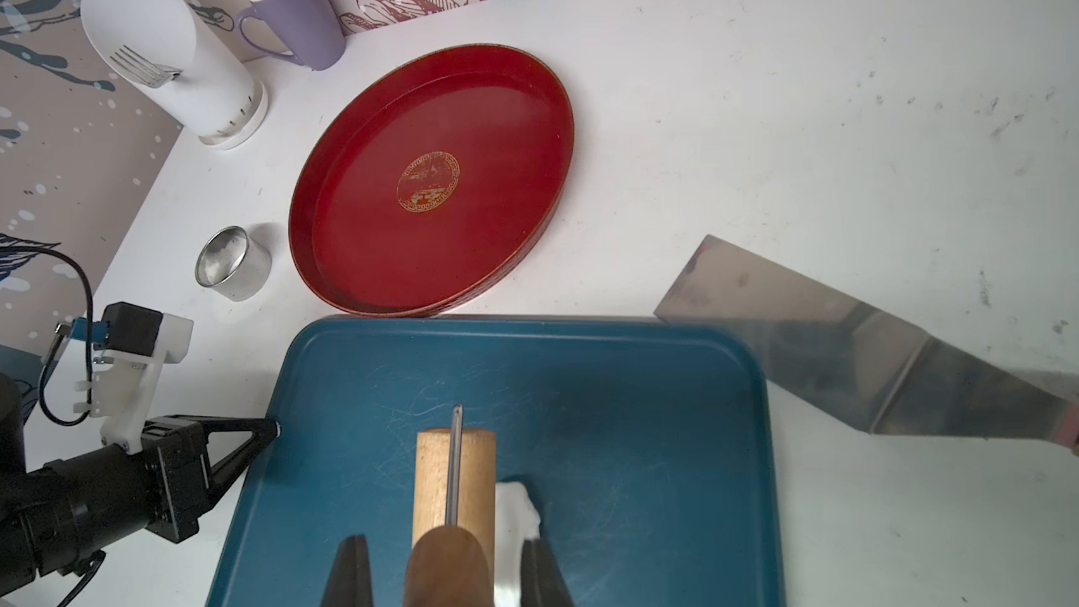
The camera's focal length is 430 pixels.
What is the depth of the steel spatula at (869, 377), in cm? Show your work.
Actual size ≈ 7.1 cm
Opposite edges: (851, 426), (893, 315)
Apparent size = √((893 - 851)² + (426 - 315)²) = 119 px
Distance from the camera = focal length × actual size / apparent size = 430 × 7.1 / 119 = 25.7 cm
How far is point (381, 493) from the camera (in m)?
0.321
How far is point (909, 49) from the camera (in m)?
0.320
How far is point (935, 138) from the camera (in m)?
0.289
